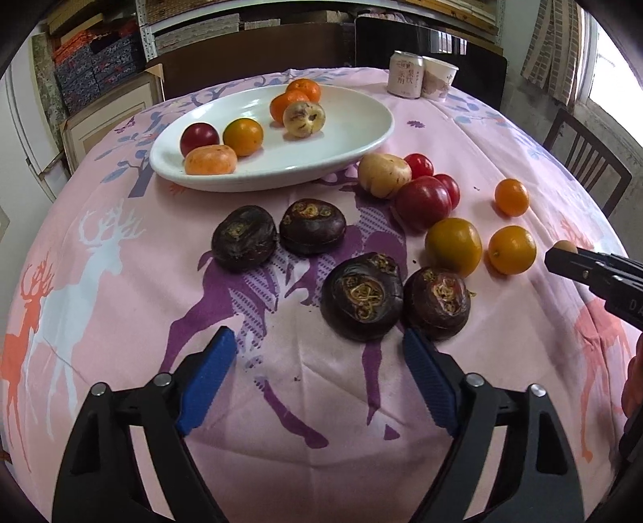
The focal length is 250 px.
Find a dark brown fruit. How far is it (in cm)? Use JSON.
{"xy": [362, 289], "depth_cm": 11.9}
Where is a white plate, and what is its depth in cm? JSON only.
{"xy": [358, 122], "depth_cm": 24.6}
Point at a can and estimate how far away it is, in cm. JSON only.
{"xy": [405, 68], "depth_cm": 30.9}
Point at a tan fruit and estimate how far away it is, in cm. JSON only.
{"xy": [304, 118], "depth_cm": 20.5}
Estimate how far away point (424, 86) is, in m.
0.348
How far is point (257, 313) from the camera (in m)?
0.134
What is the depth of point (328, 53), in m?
0.805
